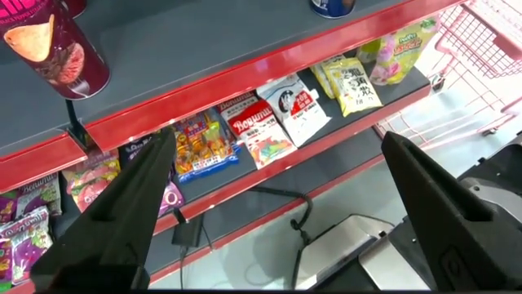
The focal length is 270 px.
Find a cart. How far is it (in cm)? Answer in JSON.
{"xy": [471, 105], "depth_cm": 148.4}
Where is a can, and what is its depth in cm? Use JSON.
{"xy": [41, 32], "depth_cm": 24.8}
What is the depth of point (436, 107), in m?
1.47
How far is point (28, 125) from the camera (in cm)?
30.6
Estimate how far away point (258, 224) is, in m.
1.07
